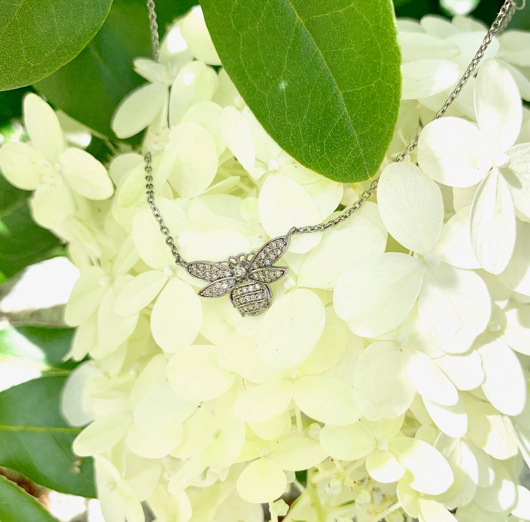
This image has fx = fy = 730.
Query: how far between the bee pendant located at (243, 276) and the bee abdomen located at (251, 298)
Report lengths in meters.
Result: 0.005 meters
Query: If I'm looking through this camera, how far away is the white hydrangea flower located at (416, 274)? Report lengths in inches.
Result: 4.7 inches
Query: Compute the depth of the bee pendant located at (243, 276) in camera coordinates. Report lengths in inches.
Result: 5.3 inches
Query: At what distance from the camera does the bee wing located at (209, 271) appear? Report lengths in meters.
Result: 0.134 meters
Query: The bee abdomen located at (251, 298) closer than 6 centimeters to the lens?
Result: no
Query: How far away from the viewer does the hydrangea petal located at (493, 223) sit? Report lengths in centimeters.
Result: 11.6 centimeters
